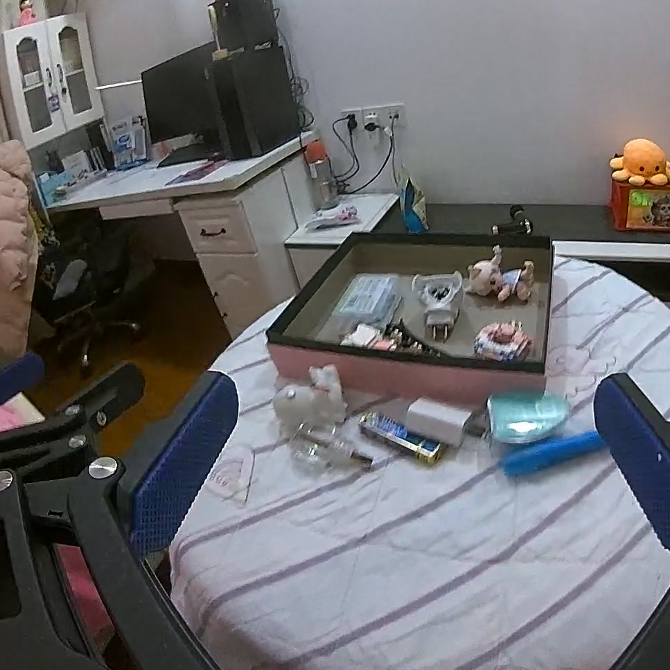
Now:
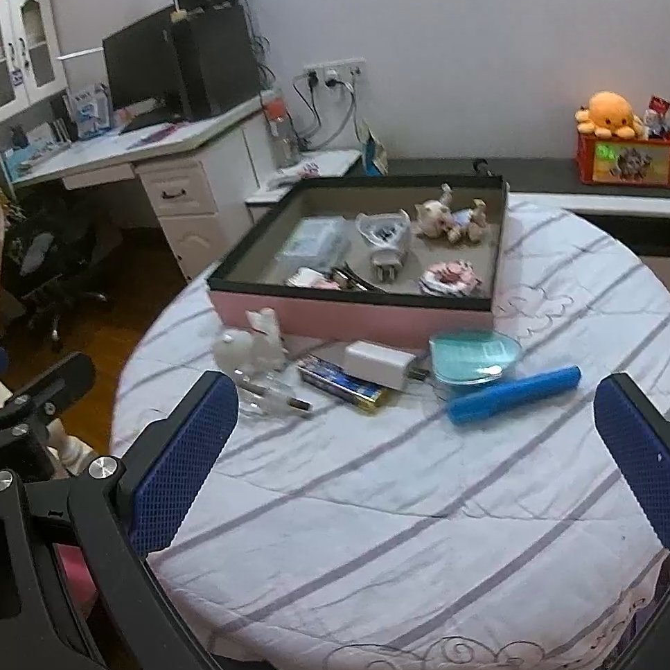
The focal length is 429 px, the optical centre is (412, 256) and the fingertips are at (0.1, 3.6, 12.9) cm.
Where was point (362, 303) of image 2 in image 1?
[420, 362]
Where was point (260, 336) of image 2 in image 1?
[323, 392]
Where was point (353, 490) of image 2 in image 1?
[414, 538]
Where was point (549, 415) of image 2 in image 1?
[593, 469]
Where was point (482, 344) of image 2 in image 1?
[535, 404]
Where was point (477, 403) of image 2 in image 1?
[530, 459]
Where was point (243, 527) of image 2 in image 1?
[308, 571]
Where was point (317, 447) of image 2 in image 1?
[379, 497]
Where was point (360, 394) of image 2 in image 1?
[419, 449]
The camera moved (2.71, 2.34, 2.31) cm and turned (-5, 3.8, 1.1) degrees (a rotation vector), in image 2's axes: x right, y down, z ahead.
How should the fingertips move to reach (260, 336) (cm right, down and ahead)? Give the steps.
In image 1: (323, 392)
Lens distortion: too large to triangulate
Depth ≈ 34.6 cm
Right of the camera ≈ -12.9 cm
Down from the camera ≈ 6.8 cm
Offset = (right, down, depth) − fingertips = (-12.9, 6.8, 34.6) − (0.1, 3.6, 12.9) = (-13.0, 3.2, 21.7) cm
Would closing now pinch that exact spot? no
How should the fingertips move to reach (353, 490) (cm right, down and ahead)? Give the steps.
In image 1: (414, 538)
Lens distortion: too large to triangulate
Depth ≈ 25.7 cm
Right of the camera ≈ -4.0 cm
Down from the camera ≈ 15.9 cm
Offset = (right, down, depth) − fingertips = (-4.0, 15.9, 25.7) − (0.1, 3.6, 12.9) = (-4.1, 12.3, 12.8) cm
Would closing now pinch that exact spot? no
